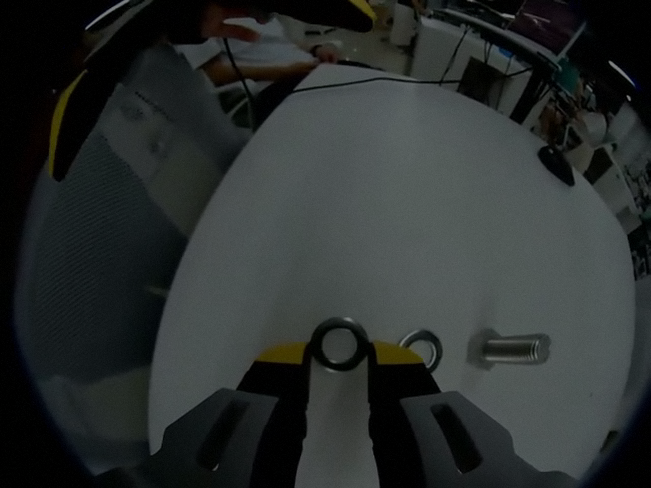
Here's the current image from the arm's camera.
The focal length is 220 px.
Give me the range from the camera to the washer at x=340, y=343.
Approx. 132 mm

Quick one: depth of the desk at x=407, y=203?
Approx. 169 mm

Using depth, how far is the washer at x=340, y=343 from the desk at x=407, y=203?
Approx. 120 mm

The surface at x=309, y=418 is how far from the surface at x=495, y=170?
Approx. 303 mm

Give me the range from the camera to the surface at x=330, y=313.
Approx. 139 mm

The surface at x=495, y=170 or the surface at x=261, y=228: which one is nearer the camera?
The surface at x=261, y=228

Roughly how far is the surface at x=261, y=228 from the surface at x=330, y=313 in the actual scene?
Approx. 84 mm

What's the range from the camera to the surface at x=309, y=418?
Approx. 112 mm

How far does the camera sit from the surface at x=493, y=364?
Approx. 118 mm

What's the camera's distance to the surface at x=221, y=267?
Approx. 152 mm

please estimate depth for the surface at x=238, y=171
Approx. 187 mm

